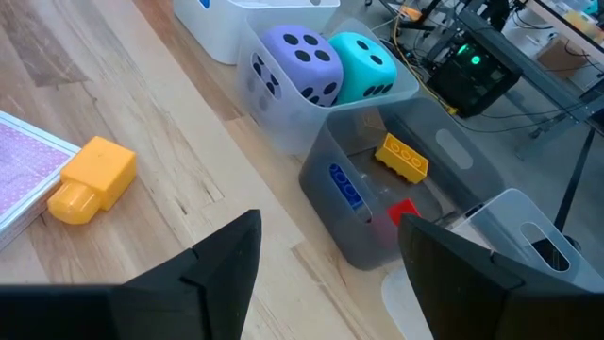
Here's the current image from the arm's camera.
Suppose the yellow brick at (394,154) moved straight down the image without any sideways drift. Would it end up in the right half of the frame?
yes
Were the photo printed and hung upside down on a wall, which of the yellow brick at (394,154) or the purple die at (305,55) would be seen nearer the floor?
the purple die
